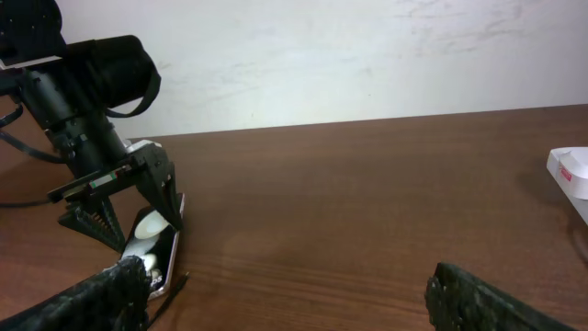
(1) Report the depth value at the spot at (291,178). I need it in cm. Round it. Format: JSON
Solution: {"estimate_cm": 48}
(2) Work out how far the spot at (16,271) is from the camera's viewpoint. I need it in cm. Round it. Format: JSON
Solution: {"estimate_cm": 41}
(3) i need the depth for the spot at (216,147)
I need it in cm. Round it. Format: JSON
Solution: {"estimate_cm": 65}
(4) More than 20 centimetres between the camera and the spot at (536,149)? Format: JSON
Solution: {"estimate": true}
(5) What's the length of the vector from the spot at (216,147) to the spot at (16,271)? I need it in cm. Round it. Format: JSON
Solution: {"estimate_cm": 37}
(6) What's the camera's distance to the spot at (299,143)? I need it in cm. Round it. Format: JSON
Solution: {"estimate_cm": 58}
